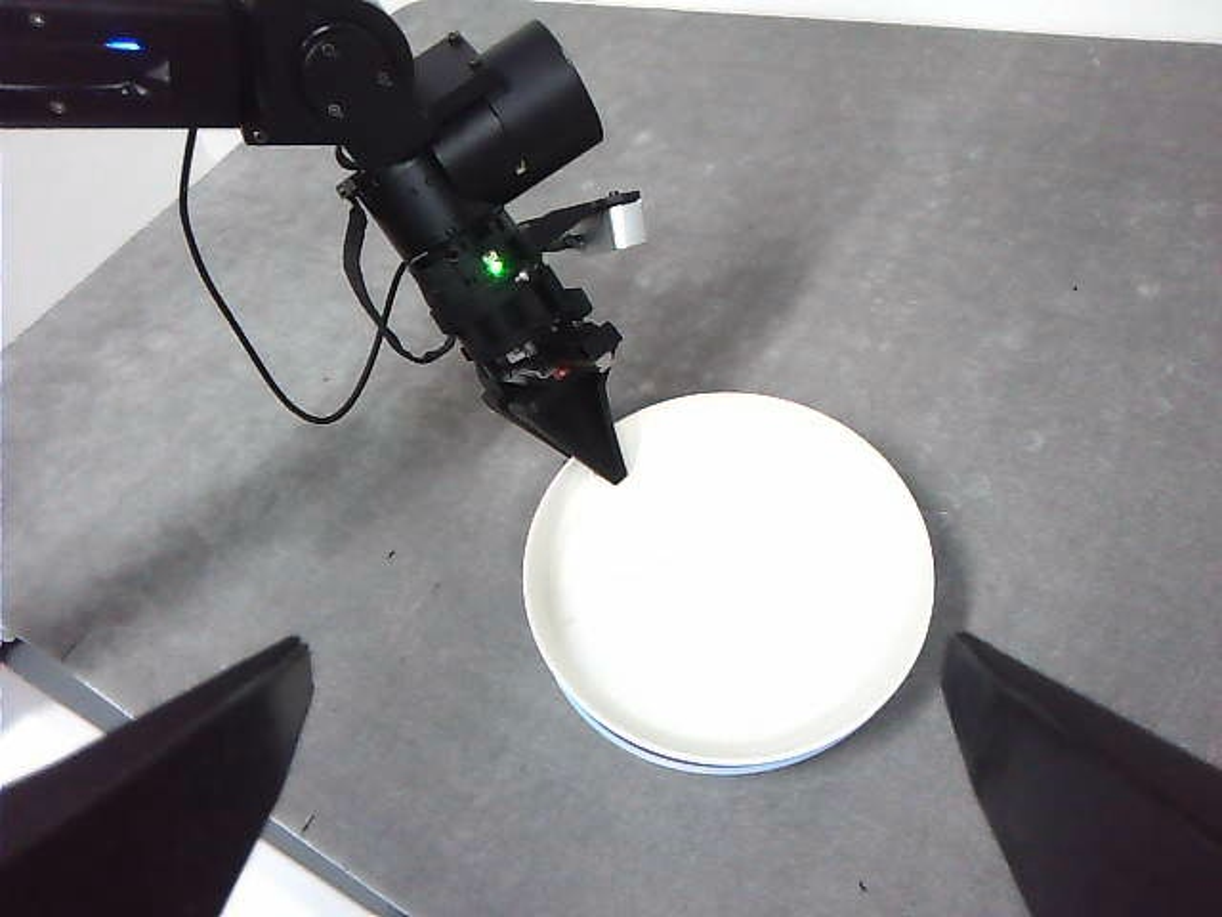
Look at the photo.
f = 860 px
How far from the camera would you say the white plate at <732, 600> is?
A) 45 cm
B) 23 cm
A) 45 cm
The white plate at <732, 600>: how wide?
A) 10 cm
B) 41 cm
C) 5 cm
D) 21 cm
D) 21 cm
